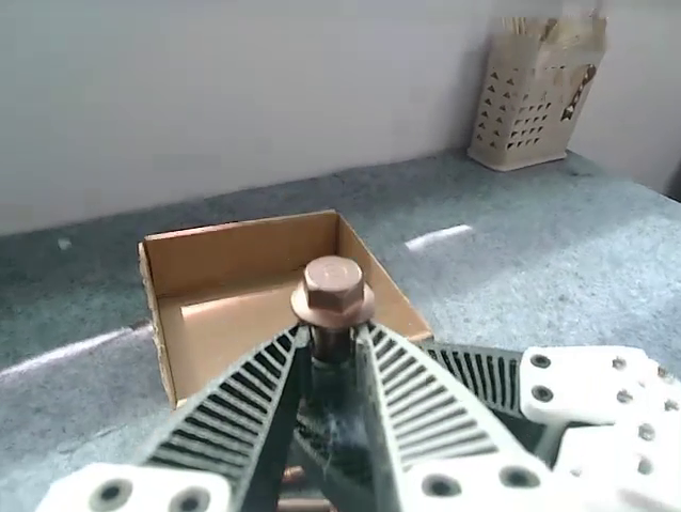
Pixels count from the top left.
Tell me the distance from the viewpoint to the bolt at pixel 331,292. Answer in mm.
Around 113 mm
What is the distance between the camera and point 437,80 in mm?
Around 574 mm
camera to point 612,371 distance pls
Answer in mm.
Around 123 mm
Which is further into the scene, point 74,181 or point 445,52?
Point 445,52
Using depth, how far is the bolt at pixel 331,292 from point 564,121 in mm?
Around 620 mm
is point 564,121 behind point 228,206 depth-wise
Yes
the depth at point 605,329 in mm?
Around 391 mm
